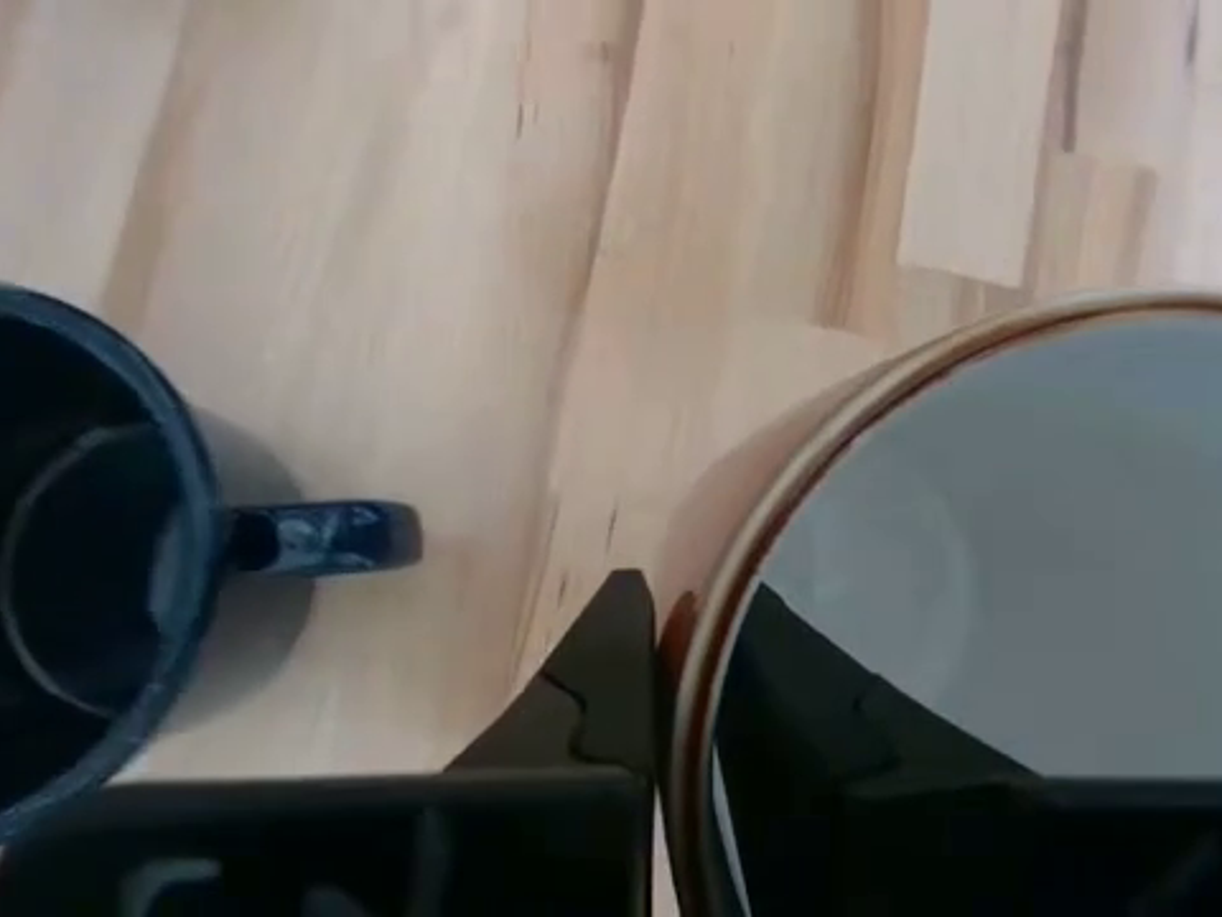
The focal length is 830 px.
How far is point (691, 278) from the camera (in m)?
0.251
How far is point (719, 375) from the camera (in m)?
0.247
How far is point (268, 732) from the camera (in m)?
0.222
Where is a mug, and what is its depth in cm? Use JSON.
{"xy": [29, 536], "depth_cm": 22.5}
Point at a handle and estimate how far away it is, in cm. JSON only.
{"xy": [347, 536], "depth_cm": 16.9}
